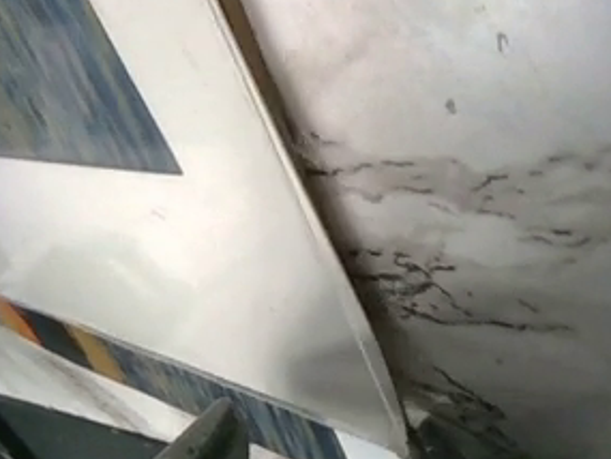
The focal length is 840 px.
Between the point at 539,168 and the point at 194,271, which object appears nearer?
the point at 539,168

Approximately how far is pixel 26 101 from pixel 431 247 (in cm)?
8.6

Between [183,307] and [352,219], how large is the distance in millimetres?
68

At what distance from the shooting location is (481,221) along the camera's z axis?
0.331ft

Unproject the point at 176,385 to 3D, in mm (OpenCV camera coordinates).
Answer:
(-32, 39, 211)

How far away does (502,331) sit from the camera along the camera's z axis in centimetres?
11.2

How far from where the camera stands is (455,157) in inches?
3.83

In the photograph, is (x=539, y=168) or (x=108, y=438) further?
(x=108, y=438)

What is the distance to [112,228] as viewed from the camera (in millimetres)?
171

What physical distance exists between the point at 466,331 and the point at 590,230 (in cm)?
3.1

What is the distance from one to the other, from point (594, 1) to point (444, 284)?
48mm

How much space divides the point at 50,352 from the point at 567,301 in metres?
0.205

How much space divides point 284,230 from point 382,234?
2.0 centimetres

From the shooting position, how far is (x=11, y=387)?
0.341 m

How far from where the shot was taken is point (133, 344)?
0.689 feet

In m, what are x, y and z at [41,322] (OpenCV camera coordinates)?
(-0.077, 0.028, 0.250)

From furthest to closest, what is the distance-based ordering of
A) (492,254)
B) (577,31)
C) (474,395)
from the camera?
(474,395) > (492,254) > (577,31)

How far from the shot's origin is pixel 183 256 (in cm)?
15.9

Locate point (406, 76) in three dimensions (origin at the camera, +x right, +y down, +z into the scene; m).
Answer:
(0.011, -0.017, 0.094)

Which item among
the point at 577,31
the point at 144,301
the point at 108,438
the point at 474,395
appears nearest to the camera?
the point at 577,31

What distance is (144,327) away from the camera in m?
0.197

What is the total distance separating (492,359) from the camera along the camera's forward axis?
0.117 m
